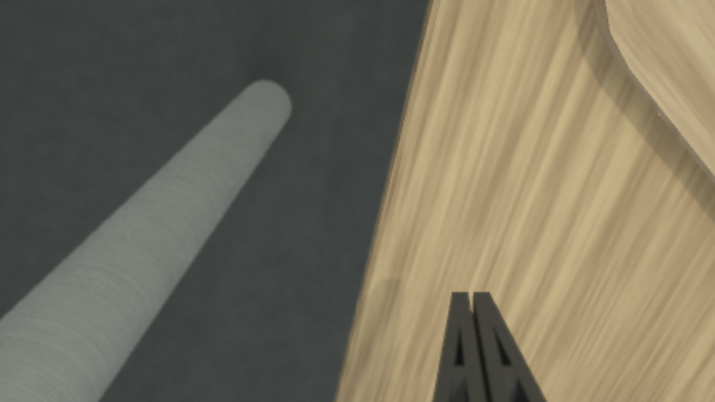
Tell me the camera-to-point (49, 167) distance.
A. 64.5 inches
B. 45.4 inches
B
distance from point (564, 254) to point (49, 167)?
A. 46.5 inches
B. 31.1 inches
A
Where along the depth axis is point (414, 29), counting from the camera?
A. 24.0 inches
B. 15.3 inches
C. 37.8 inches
C
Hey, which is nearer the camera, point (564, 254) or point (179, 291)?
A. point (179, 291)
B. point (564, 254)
B
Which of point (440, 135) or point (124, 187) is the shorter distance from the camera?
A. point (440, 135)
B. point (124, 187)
A
